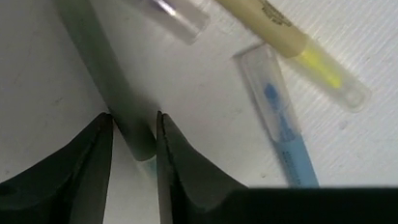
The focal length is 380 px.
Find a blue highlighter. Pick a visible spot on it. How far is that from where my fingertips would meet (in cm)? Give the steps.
Where the fingertips would meet: pixel (132, 120), depth ~ 14.9 cm
Blue highlighter: pixel (279, 116), depth ~ 15.3 cm
Forward = object depth - fingertip depth = 15.3 - 14.9 = 0.4 cm
Right of the fingertips ~ 5.9 cm
Down from the fingertips ~ -0.1 cm
Straight-line distance = sqrt(forward**2 + right**2 + down**2) = sqrt(0.4**2 + 5.9**2 + (-0.1)**2) = 5.9 cm
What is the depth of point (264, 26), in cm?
13.4
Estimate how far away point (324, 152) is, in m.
0.168
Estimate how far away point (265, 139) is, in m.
0.161
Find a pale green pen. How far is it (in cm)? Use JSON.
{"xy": [96, 58], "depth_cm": 13.5}
